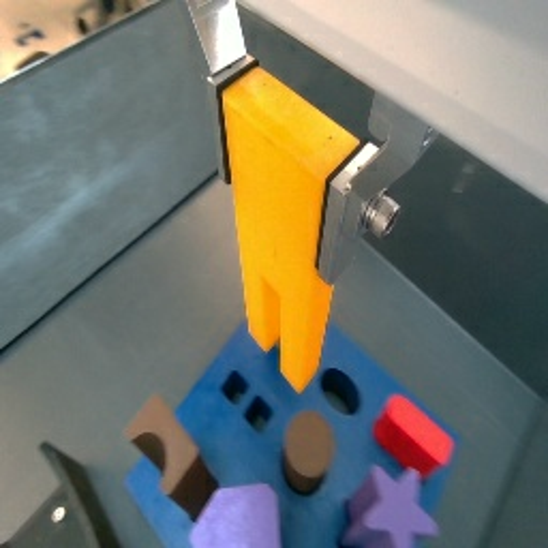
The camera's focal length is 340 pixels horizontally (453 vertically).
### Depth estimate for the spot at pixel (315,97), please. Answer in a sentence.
The distance between the lens and the spot at pixel (315,97) is 48 centimeters.

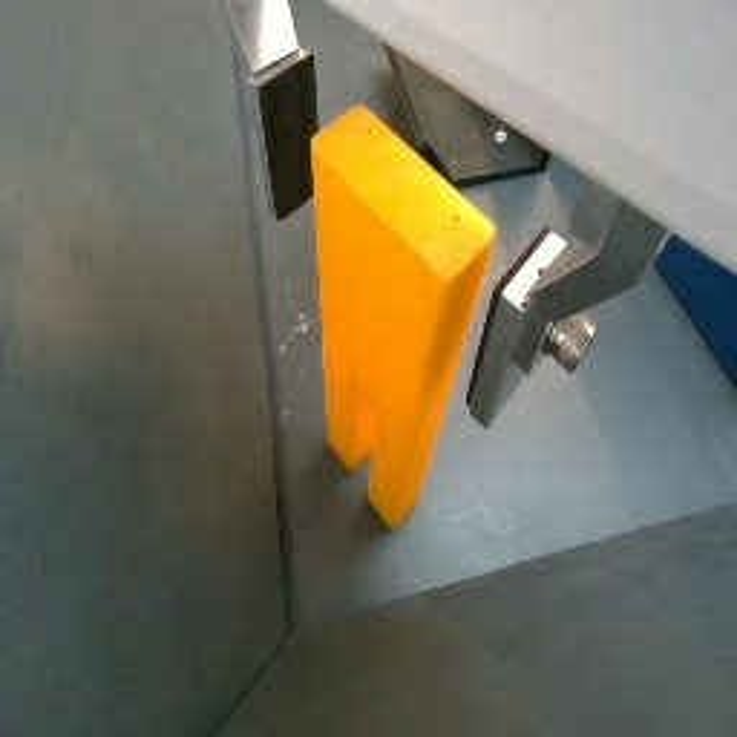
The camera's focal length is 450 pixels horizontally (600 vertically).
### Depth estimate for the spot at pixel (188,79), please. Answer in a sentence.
The distance between the lens and the spot at pixel (188,79) is 32 centimeters.

